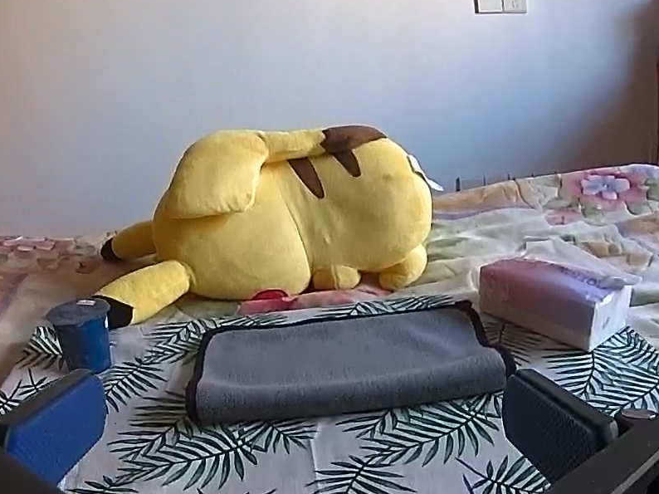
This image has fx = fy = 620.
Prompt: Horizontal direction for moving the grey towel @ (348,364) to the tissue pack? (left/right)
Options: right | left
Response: right

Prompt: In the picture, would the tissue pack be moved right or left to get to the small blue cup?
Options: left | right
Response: left

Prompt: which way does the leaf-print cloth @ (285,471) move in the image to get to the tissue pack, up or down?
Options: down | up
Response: up

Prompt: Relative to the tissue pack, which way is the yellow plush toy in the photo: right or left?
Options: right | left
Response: left

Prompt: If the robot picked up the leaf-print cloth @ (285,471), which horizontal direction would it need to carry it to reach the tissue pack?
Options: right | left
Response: right

